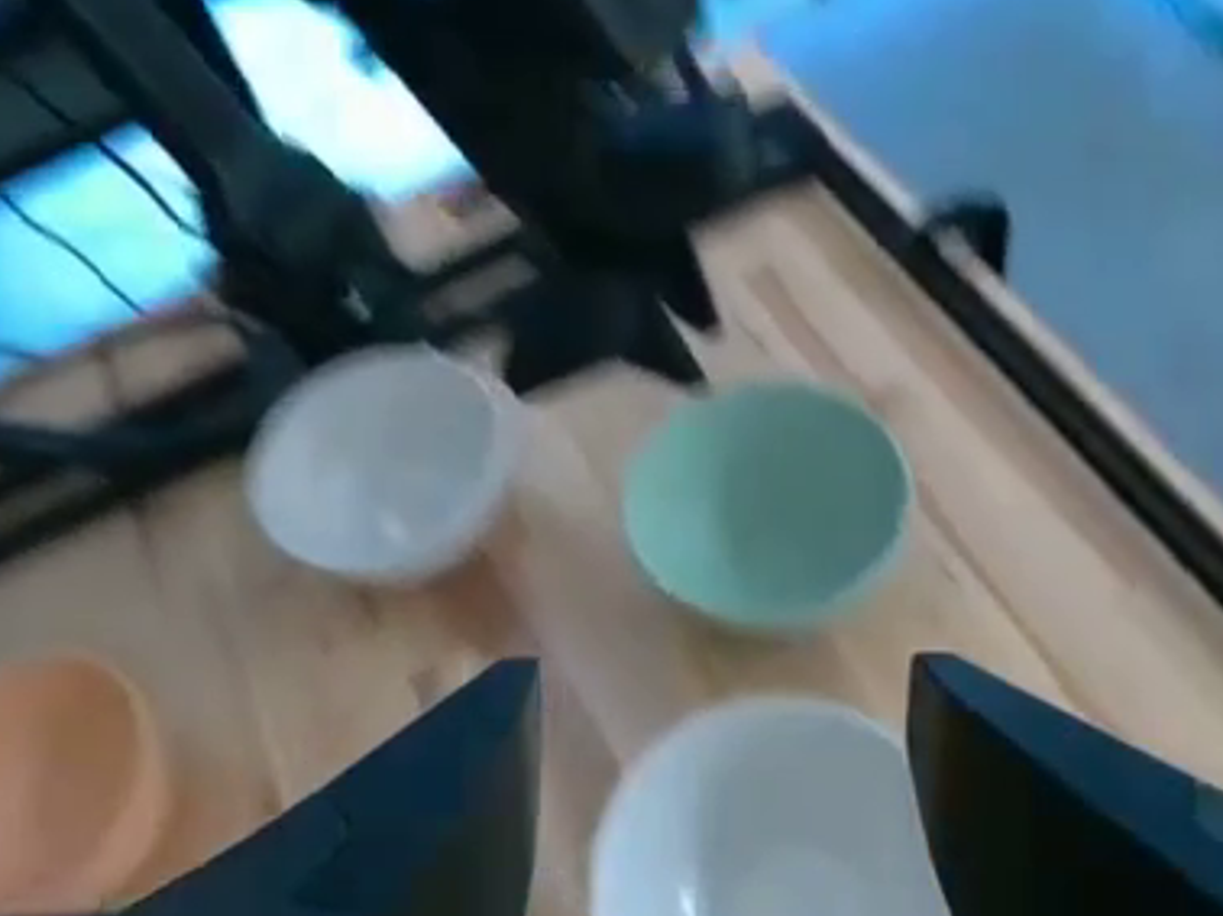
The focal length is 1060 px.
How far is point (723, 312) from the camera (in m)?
0.734
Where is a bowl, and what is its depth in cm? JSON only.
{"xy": [765, 480], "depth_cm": 60.5}
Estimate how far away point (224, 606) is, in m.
0.668
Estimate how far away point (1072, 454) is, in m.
0.625
